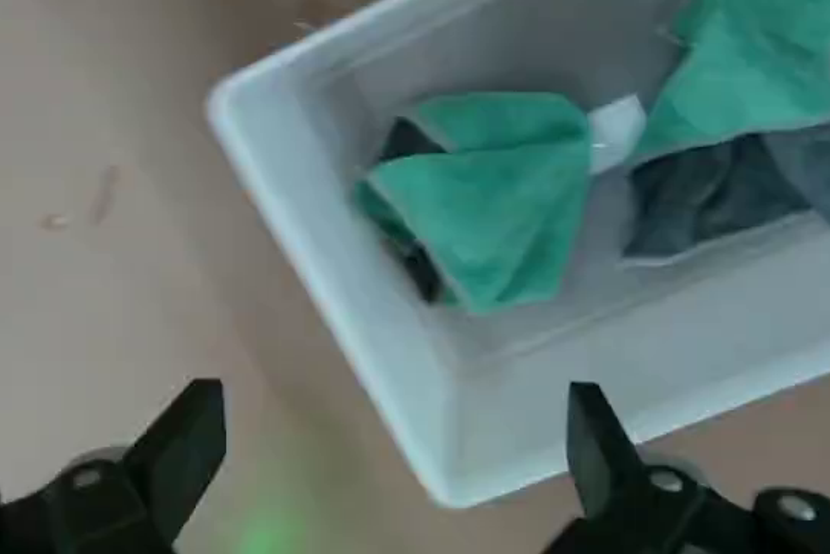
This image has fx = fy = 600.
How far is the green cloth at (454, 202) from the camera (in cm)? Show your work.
True size ≈ 13.1 cm
Endpoints: (356, 199), (582, 206)
Apparent size = √((582 - 356)² + (206 - 199)²) = 226 px
Depth = focal length · true size / apparent size = 600 · 13.1 / 226 = 34.8 cm
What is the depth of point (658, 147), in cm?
34.0
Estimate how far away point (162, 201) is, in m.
0.372
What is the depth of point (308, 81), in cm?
34.3
